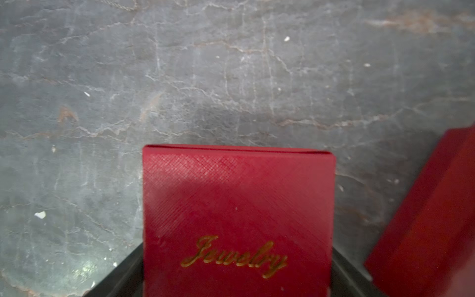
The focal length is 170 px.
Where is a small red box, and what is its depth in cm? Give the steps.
Location: (238, 205)
Edge pixels: (143, 220), (332, 220)
Size in the image = 332 - 143 = 189 px
Physical size ≈ 7.7 cm
Distance = focal length * physical size / size in the image = 170 * 7.7 / 189 = 6.9 cm
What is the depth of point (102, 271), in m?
0.13
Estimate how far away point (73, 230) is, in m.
0.13
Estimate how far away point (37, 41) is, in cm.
13.7
